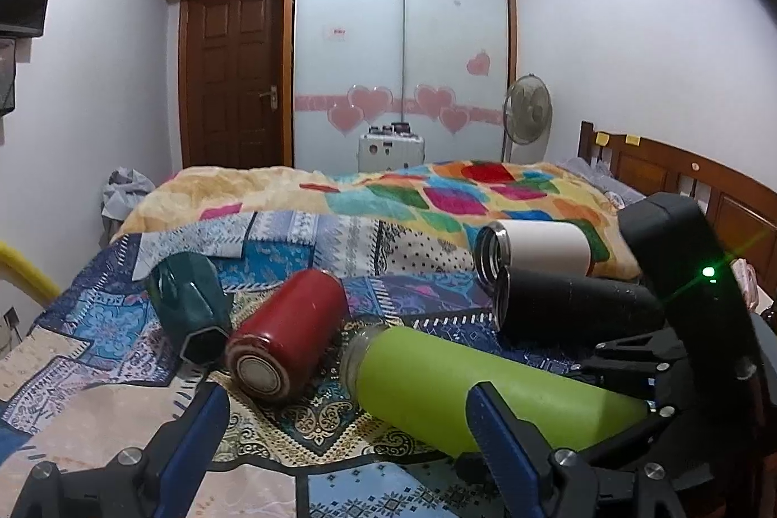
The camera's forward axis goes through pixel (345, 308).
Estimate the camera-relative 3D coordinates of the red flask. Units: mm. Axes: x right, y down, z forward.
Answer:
(-45, 35, 203)
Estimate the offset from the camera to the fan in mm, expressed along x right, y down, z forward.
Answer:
(980, -1049, 1500)
